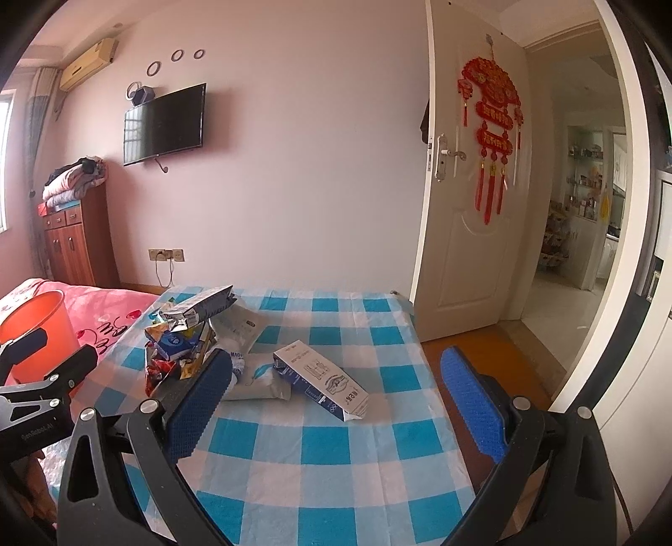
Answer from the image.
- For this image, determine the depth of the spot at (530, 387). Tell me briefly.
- Around 40.5 in.
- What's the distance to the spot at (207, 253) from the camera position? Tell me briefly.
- Roughly 63.0 in.
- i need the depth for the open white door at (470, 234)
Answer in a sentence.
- Its depth is about 46.6 in.
